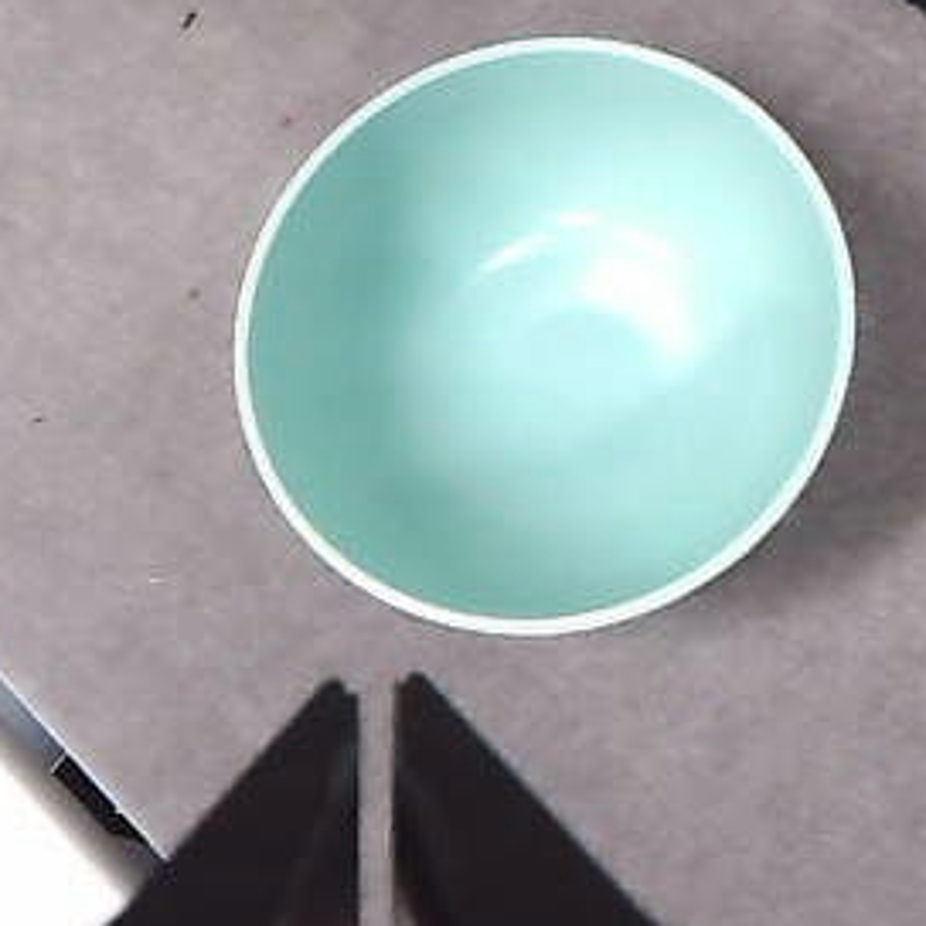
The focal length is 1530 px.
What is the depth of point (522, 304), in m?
0.347
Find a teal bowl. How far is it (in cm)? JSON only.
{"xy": [549, 308], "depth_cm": 34.5}
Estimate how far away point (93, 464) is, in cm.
37.3
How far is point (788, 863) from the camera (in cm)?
30.4
